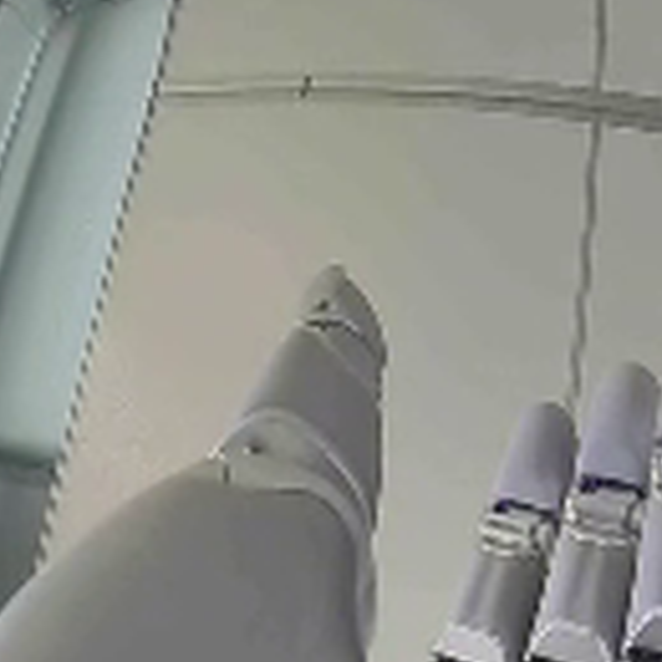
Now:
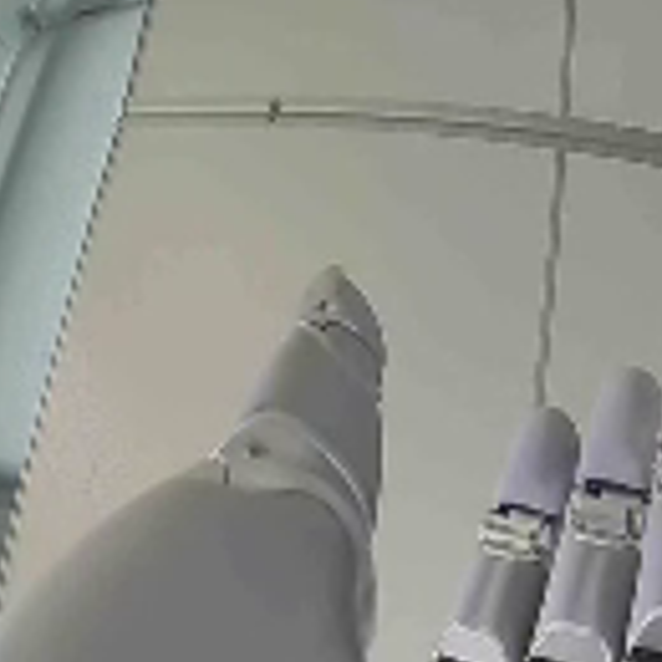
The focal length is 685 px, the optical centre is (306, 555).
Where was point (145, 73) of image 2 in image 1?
[175, 52]
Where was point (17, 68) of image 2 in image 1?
[46, 50]
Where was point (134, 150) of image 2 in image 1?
[166, 130]
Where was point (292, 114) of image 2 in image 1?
[324, 90]
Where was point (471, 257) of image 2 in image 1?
[507, 232]
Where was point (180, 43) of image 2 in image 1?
[210, 20]
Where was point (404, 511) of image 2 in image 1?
[444, 485]
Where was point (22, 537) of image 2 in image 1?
[63, 512]
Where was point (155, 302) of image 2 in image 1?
[192, 281]
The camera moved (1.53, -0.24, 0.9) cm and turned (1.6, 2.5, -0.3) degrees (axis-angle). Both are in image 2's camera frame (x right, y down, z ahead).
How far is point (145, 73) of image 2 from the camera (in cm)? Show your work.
Match in image 1: (175, 52)
Lens distortion: too large to triangulate
Depth by eye ≈ 116.8 cm
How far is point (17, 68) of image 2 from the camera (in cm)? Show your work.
Match in image 1: (46, 50)
Lens distortion: too large to triangulate
Depth by eye ≈ 175.9 cm
